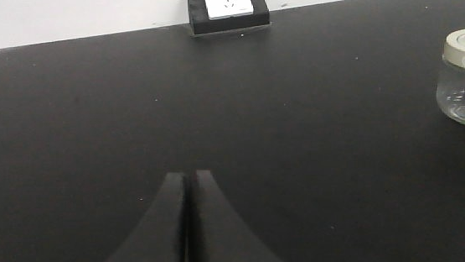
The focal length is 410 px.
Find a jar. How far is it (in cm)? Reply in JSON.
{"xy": [452, 76], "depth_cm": 40.4}
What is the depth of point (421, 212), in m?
0.320
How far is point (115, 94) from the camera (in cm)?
58.2
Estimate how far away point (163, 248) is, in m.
0.077
